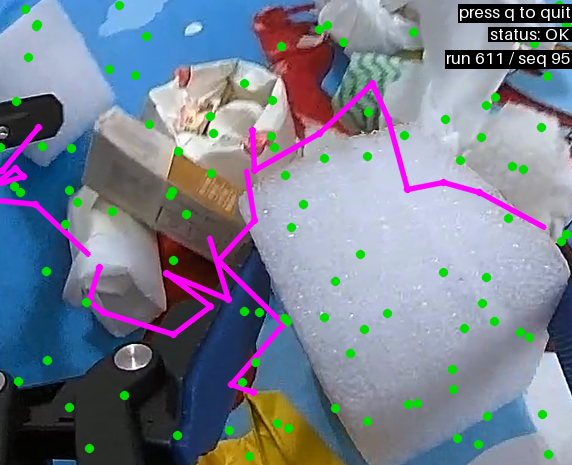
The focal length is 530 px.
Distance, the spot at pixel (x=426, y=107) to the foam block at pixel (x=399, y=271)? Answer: 3.2 inches
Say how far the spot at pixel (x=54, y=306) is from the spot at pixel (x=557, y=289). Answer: 7.7 inches
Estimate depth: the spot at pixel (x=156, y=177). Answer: 7.0 inches
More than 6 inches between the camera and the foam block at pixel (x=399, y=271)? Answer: No
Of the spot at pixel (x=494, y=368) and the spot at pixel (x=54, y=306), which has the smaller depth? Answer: The spot at pixel (x=494, y=368)
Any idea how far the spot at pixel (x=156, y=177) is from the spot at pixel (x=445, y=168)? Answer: 4.1 inches
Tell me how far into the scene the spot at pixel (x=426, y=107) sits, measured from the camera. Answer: 6.3 inches
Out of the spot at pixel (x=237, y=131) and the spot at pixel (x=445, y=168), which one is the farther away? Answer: The spot at pixel (x=237, y=131)
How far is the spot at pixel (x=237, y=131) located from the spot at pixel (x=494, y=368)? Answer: 5.7 inches
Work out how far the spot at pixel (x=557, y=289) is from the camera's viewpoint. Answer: 3.7 inches
